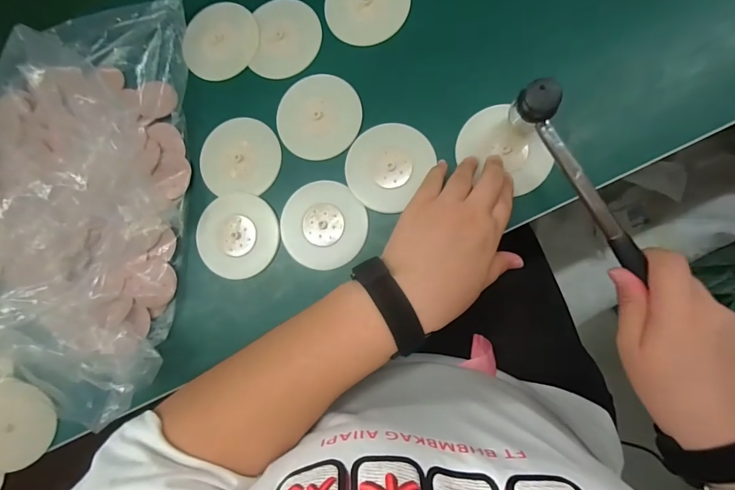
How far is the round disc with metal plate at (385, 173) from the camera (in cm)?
35.8
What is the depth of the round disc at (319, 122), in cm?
37.1
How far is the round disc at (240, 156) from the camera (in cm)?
38.4
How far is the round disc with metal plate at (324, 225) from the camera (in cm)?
36.2
